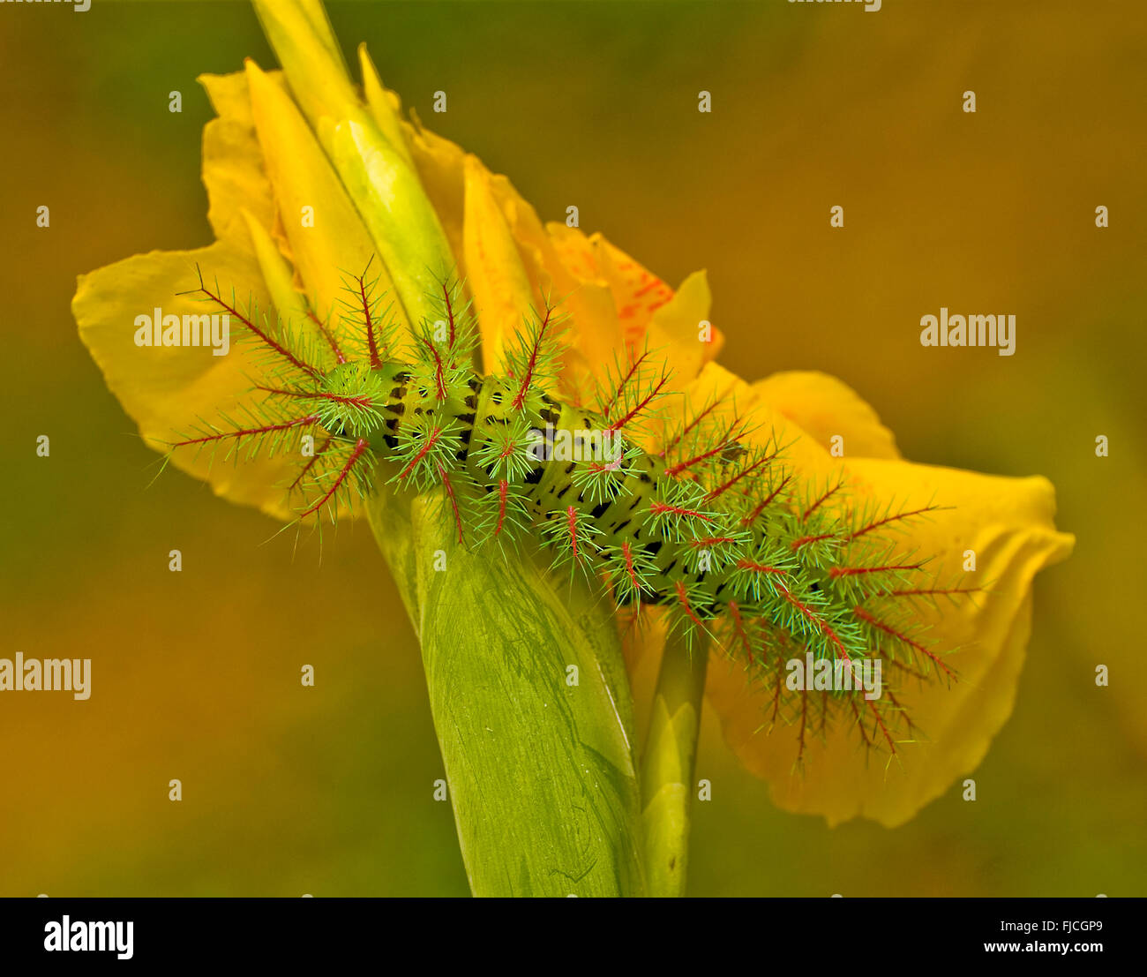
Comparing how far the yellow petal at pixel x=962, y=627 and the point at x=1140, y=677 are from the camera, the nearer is the yellow petal at pixel x=962, y=627.
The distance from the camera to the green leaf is 4.4 inches.
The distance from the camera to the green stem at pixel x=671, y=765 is 4.5 inches.
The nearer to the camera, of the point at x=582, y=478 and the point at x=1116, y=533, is the point at x=582, y=478.
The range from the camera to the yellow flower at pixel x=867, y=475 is 4.8 inches.
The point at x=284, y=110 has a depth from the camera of 4.5 inches.
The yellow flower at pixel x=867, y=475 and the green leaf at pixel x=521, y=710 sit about 1.3 inches from each other.
